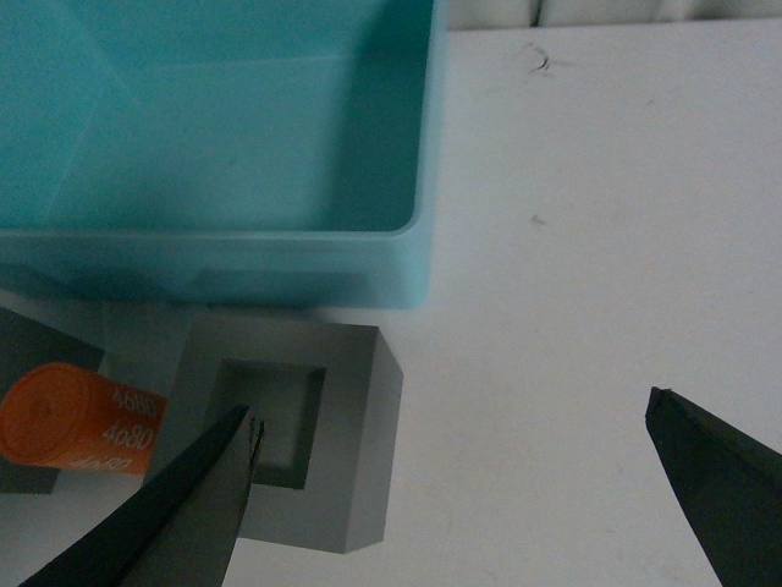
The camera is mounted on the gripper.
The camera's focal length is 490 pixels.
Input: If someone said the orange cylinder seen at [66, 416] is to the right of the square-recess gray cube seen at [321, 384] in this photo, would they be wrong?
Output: yes
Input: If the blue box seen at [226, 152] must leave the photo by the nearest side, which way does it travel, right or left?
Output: left
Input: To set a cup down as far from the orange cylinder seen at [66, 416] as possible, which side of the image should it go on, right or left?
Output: right
